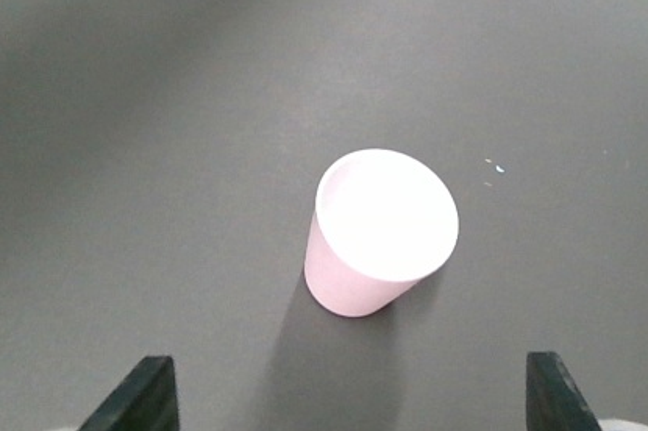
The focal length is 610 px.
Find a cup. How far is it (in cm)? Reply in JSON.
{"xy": [384, 225], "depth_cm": 35.1}
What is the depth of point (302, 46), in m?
0.467
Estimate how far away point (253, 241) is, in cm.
36.4
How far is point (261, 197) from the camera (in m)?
0.382
